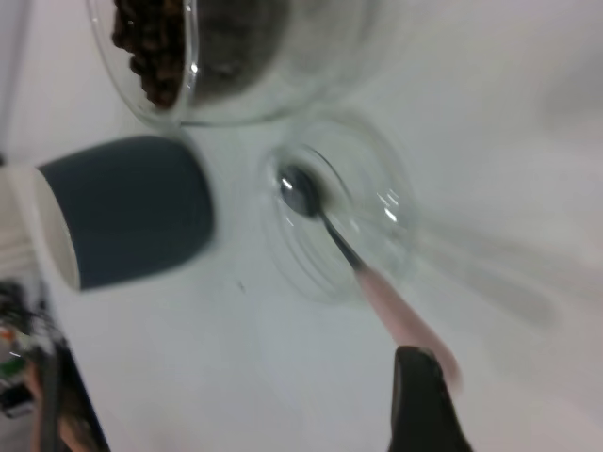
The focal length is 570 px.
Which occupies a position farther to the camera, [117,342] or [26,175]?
[26,175]

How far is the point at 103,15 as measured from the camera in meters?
0.226

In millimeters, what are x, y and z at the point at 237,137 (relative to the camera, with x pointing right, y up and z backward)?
(-33, 53, -318)

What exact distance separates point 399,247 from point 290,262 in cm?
8.8

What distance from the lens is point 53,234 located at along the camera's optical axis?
0.362 m

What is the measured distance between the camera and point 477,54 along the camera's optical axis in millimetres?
182

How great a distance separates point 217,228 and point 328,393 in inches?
4.98

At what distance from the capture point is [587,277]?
0.177 m

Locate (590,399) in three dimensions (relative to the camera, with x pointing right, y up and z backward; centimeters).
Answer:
(9.8, -5.6, -19.2)

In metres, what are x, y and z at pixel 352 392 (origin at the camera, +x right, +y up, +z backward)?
(0.030, -0.086, -0.306)

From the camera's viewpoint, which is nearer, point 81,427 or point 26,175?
point 26,175

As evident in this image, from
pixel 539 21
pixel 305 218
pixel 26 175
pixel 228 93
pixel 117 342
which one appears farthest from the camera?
pixel 26 175

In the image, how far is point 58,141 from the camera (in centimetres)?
62.6

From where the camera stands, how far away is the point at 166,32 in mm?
202

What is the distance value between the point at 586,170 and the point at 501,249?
42 millimetres

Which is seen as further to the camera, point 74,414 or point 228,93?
point 74,414

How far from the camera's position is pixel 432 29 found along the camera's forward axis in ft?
0.631

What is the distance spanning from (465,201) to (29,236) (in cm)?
89.4

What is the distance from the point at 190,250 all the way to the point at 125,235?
5.0cm

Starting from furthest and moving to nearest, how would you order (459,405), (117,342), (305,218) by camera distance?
(117,342), (305,218), (459,405)

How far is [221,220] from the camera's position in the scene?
1.200ft

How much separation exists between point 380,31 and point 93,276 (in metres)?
0.216

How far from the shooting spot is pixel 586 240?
17.3cm
